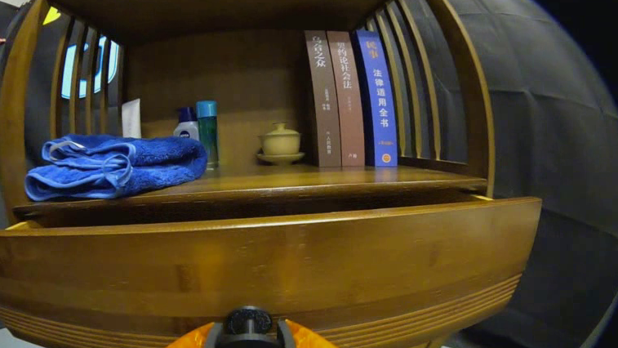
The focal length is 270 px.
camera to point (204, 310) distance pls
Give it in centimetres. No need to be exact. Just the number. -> 13
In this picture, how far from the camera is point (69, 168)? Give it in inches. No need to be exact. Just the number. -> 7
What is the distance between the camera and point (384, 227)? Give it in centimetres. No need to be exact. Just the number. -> 15
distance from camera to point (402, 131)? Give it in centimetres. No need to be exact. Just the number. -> 43
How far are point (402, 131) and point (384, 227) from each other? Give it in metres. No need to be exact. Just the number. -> 0.32
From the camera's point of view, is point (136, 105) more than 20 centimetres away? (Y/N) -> Y
